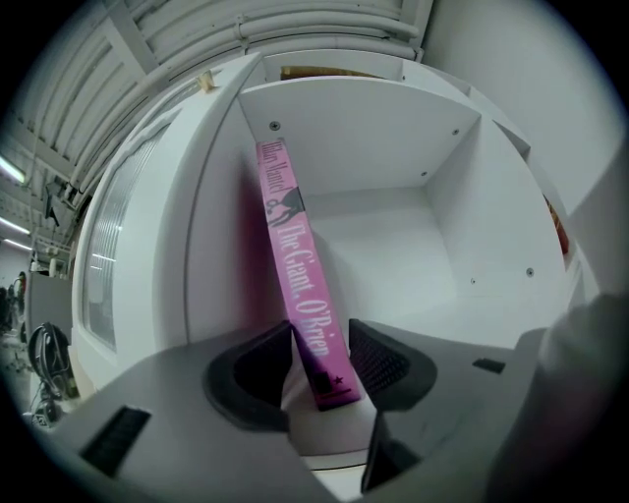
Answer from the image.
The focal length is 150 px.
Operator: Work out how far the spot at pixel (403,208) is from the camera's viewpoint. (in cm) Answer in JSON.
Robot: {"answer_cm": 32.7}
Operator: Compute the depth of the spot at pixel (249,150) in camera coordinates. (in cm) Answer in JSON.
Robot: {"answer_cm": 15.2}
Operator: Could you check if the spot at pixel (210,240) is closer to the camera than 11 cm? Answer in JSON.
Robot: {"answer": true}
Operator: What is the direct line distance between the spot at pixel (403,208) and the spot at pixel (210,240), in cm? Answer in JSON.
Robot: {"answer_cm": 38.1}
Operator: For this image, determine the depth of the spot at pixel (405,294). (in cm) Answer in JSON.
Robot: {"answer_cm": 28.3}
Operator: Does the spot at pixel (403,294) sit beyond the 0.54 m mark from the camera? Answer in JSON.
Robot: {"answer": false}
